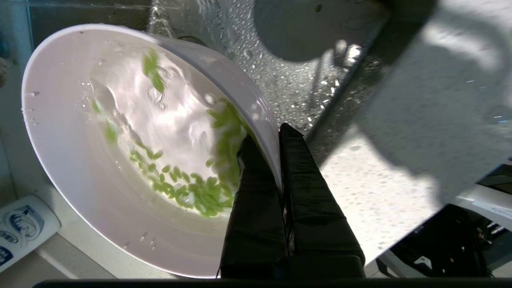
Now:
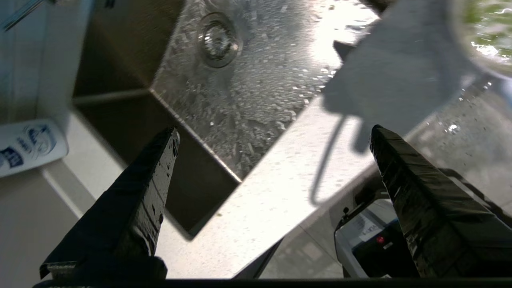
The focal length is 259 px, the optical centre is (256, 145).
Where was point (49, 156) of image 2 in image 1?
[41, 236]
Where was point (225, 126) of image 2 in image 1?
hidden
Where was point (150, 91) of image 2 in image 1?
hidden
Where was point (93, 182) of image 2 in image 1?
[96, 252]
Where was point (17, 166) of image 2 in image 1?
[7, 261]
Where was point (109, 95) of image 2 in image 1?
hidden
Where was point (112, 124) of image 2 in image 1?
hidden
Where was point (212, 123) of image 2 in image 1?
hidden
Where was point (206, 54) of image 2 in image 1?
hidden
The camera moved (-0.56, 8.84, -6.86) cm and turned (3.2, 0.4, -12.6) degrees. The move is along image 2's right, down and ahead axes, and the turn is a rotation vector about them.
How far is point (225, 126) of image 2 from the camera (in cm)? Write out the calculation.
In image 1: hidden, so can't triangulate
Estimated depth ≈ 64.2 cm
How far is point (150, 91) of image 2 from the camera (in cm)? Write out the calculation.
In image 1: hidden, so can't triangulate
Estimated depth ≈ 70.7 cm
